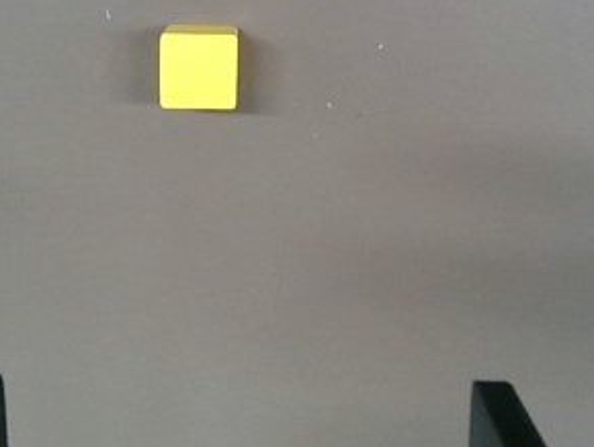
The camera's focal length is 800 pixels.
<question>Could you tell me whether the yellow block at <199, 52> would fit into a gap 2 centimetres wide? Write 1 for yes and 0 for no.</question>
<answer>0</answer>
